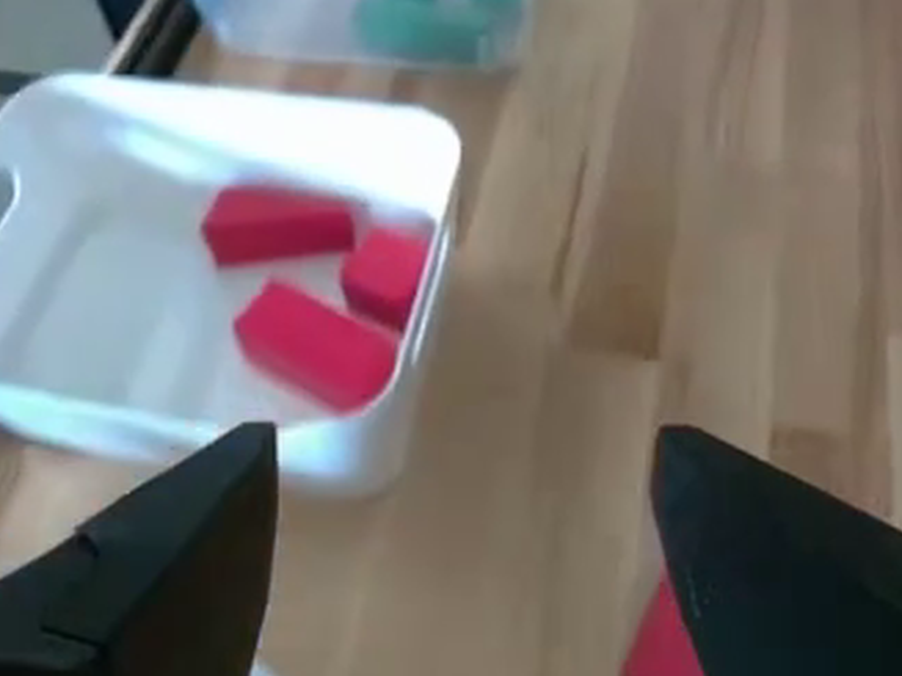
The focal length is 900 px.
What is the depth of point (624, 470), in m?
0.344
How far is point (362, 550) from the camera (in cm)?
33.7
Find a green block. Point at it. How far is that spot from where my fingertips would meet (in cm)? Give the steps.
Where the fingertips would meet: pixel (483, 471), depth: about 11.0 cm
Green block: pixel (409, 31), depth: about 46.6 cm
Forward = object depth - fingertip depth = 46.6 - 11.0 = 35.6 cm
Right of the fingertips: about -0.5 cm
Down from the fingertips: about -16.7 cm
Straight-line distance = sqrt(forward^2 + right^2 + down^2) = sqrt(35.6^2 + (-0.5)^2 + (-16.7)^2) = 39.3 cm
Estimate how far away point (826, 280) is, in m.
0.382
